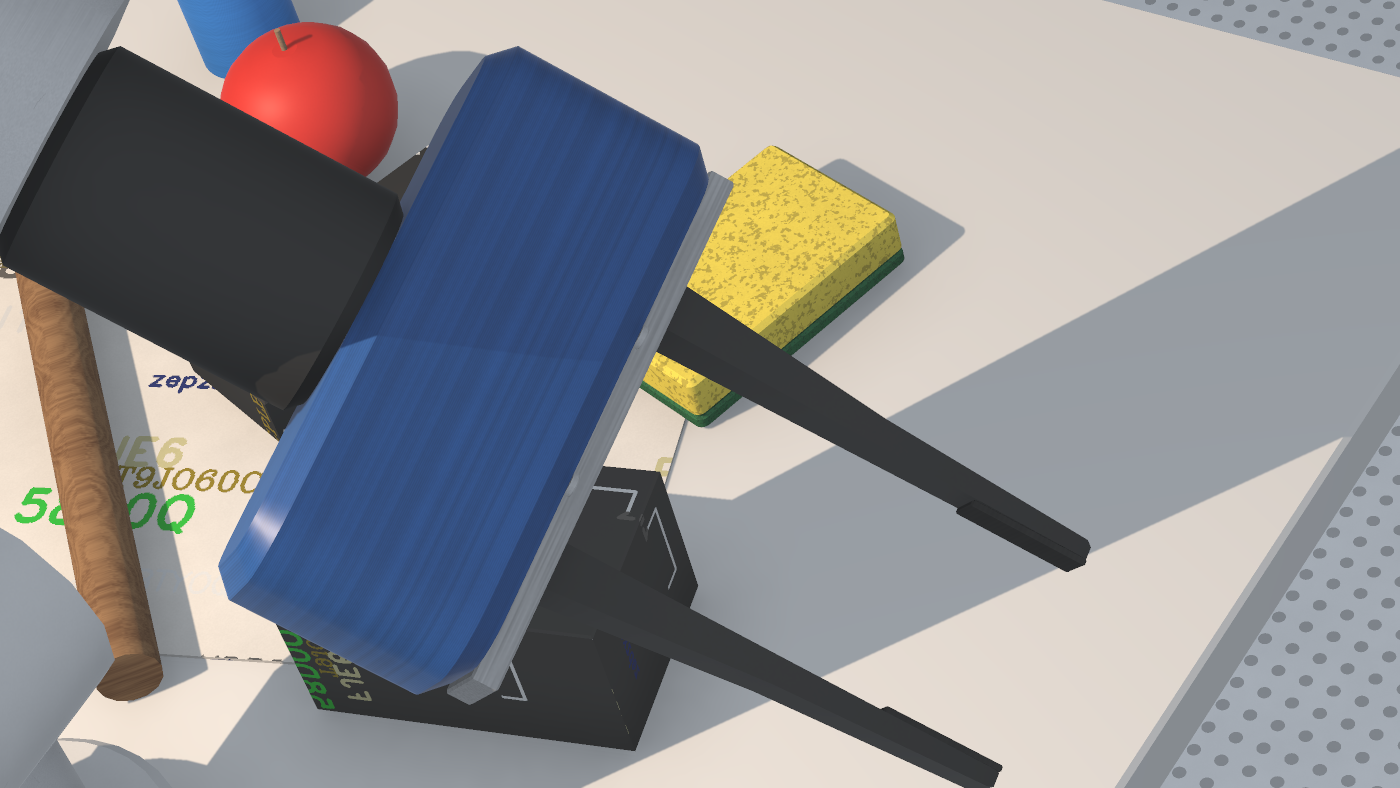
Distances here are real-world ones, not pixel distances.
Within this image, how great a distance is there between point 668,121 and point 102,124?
72.4 cm

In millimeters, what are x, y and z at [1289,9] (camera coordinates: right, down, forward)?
(452, -295, 2455)

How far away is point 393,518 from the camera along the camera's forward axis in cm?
61.2

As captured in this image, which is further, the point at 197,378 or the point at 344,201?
the point at 197,378

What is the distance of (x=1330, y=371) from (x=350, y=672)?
36.8cm

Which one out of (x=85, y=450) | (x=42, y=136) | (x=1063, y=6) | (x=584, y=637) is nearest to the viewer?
(x=42, y=136)

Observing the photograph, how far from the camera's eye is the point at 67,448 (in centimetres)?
123.3

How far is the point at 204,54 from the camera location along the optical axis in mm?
1404

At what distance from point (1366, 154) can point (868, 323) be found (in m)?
0.202

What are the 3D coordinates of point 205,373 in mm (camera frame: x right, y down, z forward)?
(-196, -8, 1268)

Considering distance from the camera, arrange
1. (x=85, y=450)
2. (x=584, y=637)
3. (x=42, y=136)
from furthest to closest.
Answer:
(x=85, y=450) → (x=584, y=637) → (x=42, y=136)

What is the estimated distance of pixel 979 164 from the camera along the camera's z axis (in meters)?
1.269

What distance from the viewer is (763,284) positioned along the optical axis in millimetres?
1211

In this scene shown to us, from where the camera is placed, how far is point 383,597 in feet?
2.002

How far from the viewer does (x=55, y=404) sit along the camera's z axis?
1.252m

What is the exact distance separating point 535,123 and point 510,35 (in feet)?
2.484

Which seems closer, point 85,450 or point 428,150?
point 428,150

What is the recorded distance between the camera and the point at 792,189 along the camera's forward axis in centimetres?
124.3

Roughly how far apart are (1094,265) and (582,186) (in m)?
0.606

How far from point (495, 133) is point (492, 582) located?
9.0 cm

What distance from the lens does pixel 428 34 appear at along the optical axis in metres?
1.399

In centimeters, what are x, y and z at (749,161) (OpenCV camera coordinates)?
(1.9, -9.1, 125.9)
